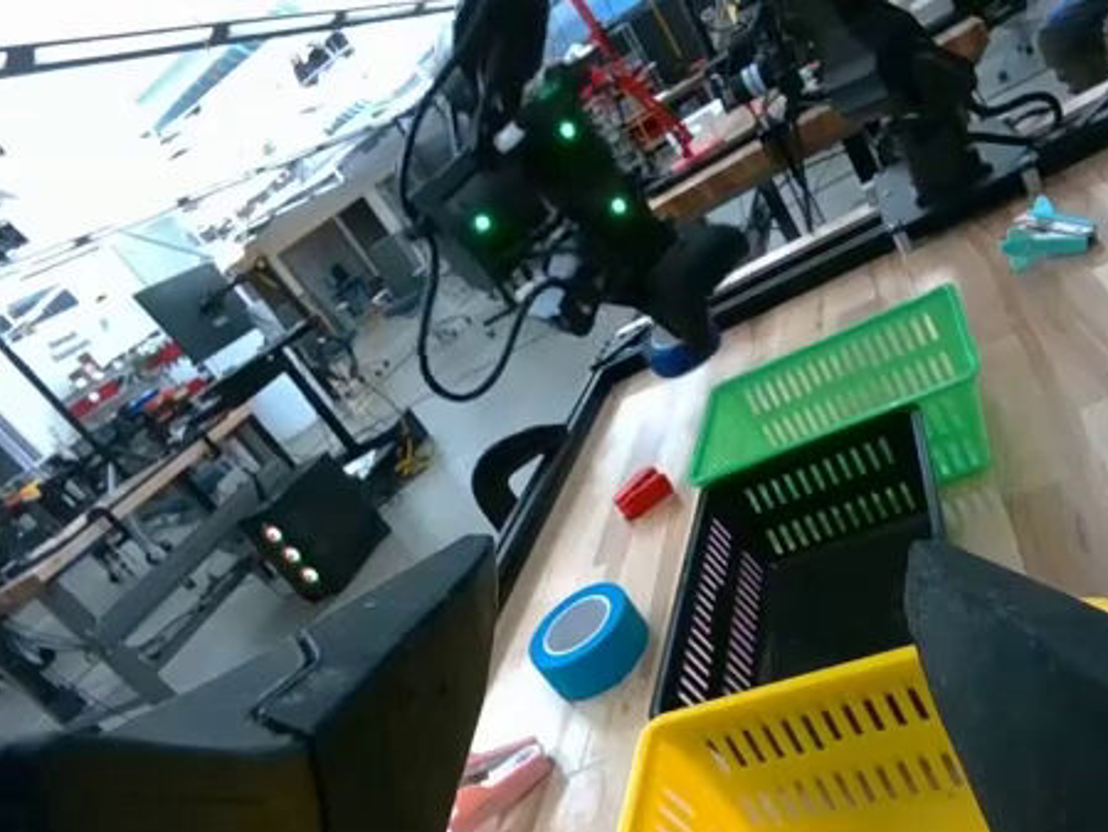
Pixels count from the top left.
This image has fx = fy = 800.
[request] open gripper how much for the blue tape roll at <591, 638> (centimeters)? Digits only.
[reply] 5.8
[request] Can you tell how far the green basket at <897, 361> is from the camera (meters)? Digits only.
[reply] 0.459
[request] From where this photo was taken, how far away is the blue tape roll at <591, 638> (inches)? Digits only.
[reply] 16.0
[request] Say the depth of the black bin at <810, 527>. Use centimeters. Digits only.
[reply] 40.1
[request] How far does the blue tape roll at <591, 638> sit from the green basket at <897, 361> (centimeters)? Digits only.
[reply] 23.2
